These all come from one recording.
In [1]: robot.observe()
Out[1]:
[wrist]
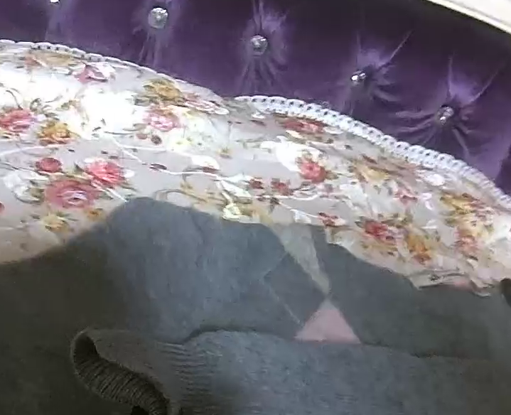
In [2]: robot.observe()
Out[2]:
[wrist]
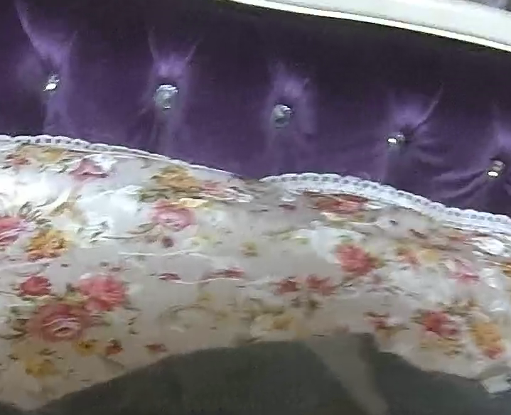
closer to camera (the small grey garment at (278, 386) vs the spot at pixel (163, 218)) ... the small grey garment at (278, 386)
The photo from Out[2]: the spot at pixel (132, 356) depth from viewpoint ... 203 mm
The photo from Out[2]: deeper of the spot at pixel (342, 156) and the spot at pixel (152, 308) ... the spot at pixel (342, 156)
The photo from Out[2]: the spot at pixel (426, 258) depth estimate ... 332 mm
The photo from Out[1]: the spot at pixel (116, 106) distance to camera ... 343 mm
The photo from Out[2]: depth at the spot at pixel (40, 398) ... 171 mm
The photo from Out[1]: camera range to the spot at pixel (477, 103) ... 496 mm
